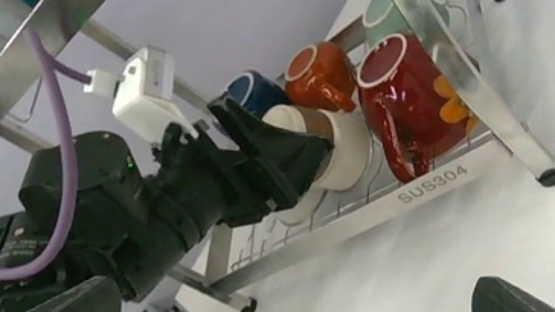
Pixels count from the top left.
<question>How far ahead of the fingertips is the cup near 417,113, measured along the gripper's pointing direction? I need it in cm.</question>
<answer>29.8 centimetres</answer>
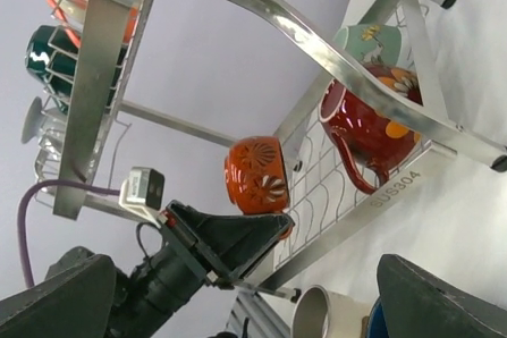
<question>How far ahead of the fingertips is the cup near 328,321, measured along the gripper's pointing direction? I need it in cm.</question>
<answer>10.9 centimetres</answer>
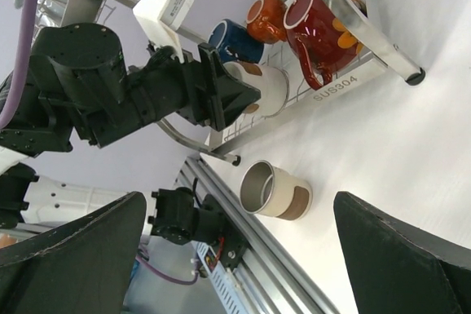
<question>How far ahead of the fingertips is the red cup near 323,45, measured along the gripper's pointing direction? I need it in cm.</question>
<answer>28.6 centimetres</answer>
